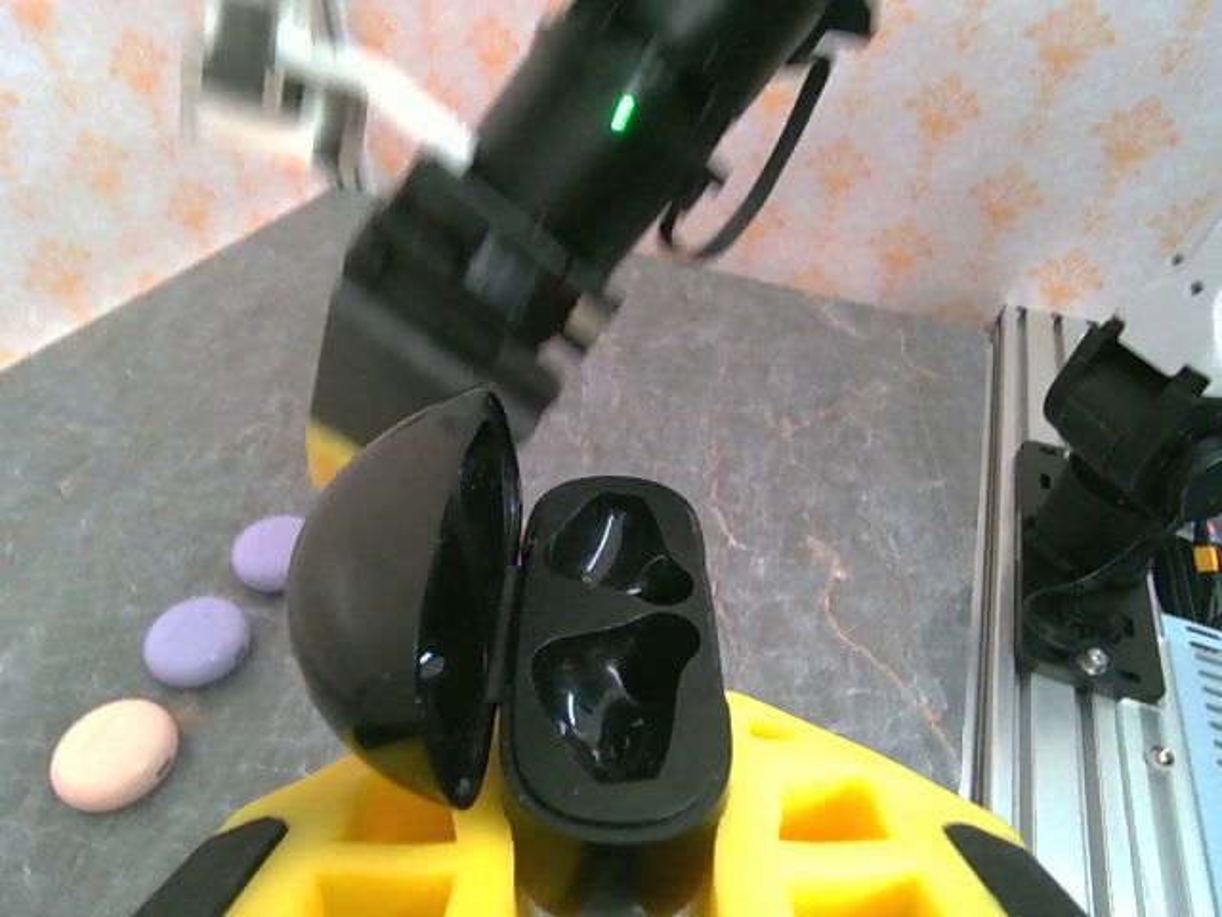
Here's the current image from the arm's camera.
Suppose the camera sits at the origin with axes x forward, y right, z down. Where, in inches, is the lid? (2.3, -0.6, 0.3)
